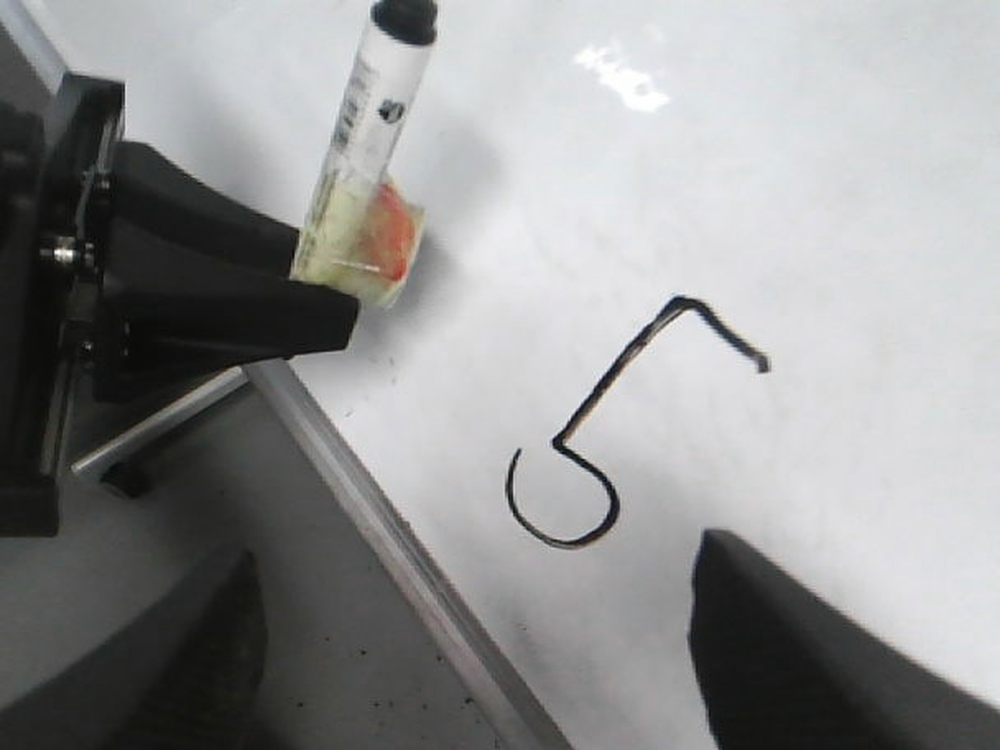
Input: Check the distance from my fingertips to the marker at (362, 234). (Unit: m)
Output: The fingertips are 0.142 m from the marker at (362, 234).
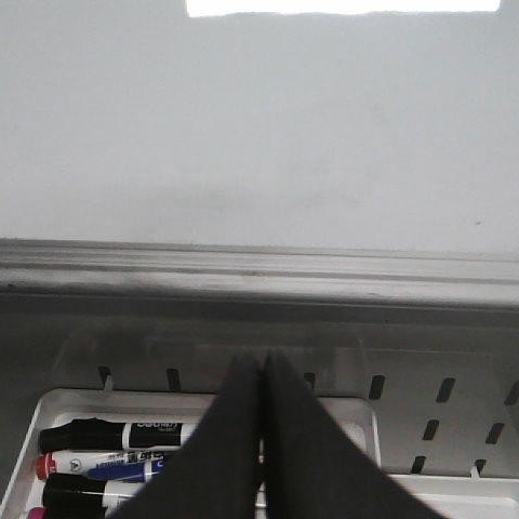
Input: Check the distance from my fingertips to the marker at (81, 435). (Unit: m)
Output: The fingertips are 0.229 m from the marker at (81, 435).
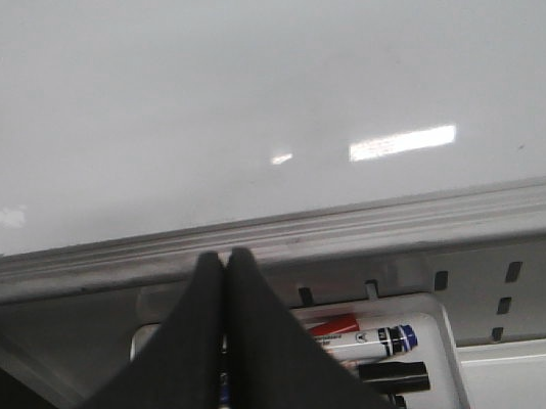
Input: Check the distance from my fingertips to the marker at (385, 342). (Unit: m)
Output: The fingertips are 0.219 m from the marker at (385, 342).
